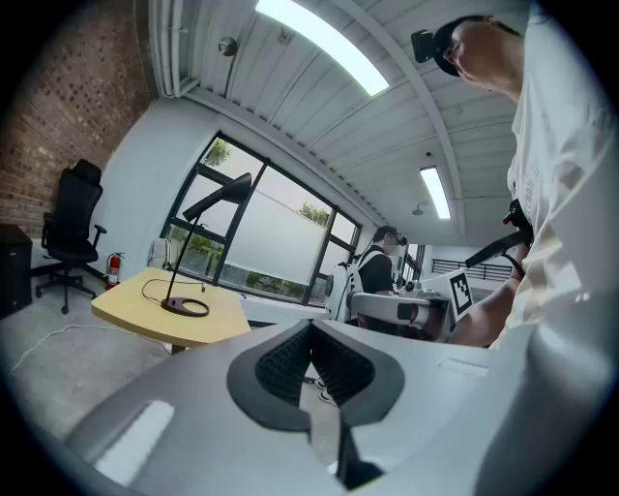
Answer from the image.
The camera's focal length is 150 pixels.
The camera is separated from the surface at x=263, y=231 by 224.0 cm.
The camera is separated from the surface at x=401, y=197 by 244.8 cm.
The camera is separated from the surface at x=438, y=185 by 140.4 cm.
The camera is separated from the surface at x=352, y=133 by 161.9 cm.
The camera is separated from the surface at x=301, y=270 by 261.6 cm.
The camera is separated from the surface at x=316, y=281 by 281.3 cm.
